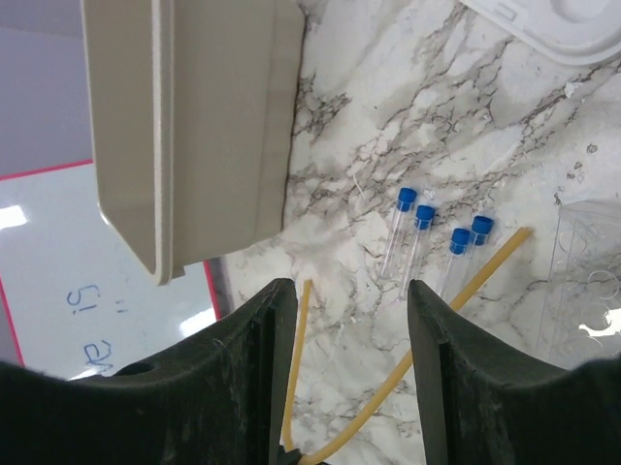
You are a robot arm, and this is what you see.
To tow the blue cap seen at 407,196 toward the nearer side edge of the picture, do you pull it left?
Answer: no
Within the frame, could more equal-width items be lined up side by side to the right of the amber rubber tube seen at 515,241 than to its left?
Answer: no
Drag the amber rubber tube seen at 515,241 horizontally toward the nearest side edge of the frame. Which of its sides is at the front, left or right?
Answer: right
